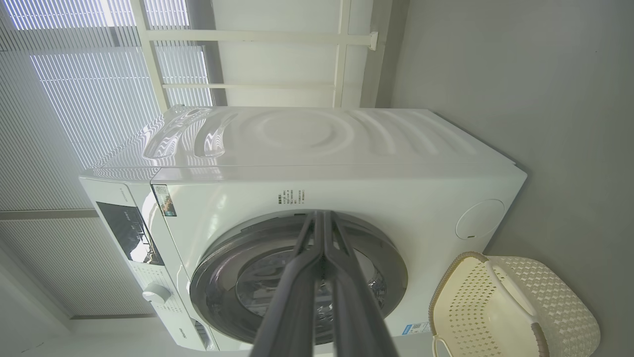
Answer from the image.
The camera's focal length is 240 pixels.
**Question:** Which is nearest the camera out of the spot at pixel (189, 14) and the spot at pixel (178, 263)?
[A] the spot at pixel (178, 263)
[B] the spot at pixel (189, 14)
**Answer:** [A]

**Question:** Which is nearest the camera out of the spot at pixel (437, 69) and the spot at pixel (116, 97)?
[A] the spot at pixel (437, 69)
[B] the spot at pixel (116, 97)
**Answer:** [A]

**Question:** Find the distance between the spot at pixel (437, 69) and the spot at pixel (273, 73).
[A] 2.0 feet
[B] 2.8 feet
**Answer:** [B]

